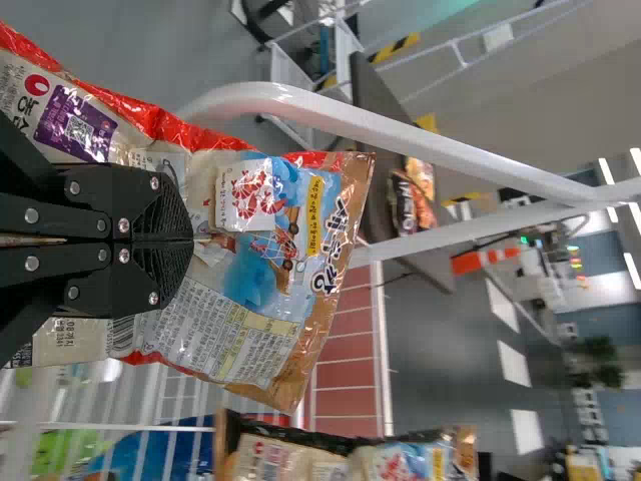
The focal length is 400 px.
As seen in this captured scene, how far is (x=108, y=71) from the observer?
1441 millimetres

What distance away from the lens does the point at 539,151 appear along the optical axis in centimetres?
199.7

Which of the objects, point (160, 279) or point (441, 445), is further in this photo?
point (441, 445)

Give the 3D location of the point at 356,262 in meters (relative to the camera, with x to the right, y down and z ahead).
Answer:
(0.034, 0.026, 0.437)

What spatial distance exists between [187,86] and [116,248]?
6.068 feet

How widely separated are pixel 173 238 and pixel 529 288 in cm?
700.1

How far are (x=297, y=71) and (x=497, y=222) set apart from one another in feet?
7.546

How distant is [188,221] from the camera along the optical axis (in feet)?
0.516

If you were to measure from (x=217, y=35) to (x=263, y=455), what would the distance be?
7.005 feet

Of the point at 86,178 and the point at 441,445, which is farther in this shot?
the point at 441,445

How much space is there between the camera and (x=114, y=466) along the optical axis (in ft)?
1.253

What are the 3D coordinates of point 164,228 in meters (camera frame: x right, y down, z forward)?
(-0.059, -0.003, 0.145)

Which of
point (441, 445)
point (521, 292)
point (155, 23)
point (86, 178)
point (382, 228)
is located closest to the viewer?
point (86, 178)

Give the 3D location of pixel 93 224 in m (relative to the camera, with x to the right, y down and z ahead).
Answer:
(-0.066, -0.004, 0.113)

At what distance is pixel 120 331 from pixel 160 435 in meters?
0.275

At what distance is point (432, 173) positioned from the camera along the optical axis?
1.636 metres

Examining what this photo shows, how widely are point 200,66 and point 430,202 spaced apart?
1.239 metres

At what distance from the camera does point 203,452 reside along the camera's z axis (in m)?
0.363

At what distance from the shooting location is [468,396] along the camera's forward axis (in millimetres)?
3835

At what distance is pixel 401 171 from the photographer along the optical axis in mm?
1285

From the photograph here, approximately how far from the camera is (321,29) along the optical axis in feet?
8.926

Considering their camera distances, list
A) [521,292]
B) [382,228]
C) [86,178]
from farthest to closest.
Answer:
[521,292] → [382,228] → [86,178]
